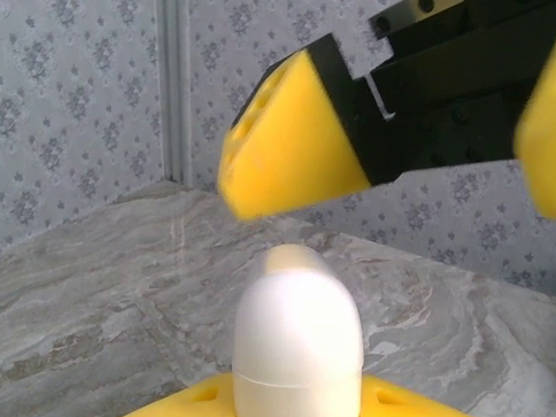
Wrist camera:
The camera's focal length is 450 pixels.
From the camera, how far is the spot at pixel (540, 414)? 16.2 inches
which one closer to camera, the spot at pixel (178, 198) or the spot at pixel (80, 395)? the spot at pixel (80, 395)
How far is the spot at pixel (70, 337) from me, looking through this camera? 18.3 inches
